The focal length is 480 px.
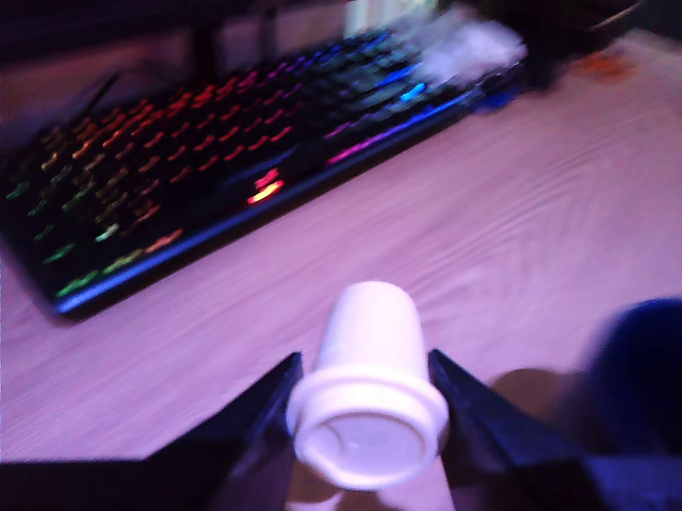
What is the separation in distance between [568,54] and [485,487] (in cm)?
58.7

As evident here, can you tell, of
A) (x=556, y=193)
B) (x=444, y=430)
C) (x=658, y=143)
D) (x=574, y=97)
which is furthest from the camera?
(x=574, y=97)

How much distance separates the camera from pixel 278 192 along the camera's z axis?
12.24 inches

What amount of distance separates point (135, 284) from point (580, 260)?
0.28 m

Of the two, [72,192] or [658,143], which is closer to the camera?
[72,192]

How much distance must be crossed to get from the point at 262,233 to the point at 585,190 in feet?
0.81

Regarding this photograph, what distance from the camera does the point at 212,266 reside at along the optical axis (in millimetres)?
293

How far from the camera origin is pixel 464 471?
0.10 m

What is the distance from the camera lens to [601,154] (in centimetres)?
40.9

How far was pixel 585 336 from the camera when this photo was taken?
0.895 feet

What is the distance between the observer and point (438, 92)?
40.4 cm

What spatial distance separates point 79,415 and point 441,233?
0.765 feet

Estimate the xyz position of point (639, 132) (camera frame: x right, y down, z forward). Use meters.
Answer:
(0.268, -0.116, 0.439)

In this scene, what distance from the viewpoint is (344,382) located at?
3.75 inches

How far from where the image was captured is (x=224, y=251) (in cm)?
30.2

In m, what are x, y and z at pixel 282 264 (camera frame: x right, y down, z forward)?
(-0.038, 0.003, 0.298)

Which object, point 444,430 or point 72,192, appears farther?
point 72,192

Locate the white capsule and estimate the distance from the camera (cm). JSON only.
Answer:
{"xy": [368, 399], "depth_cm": 9.2}
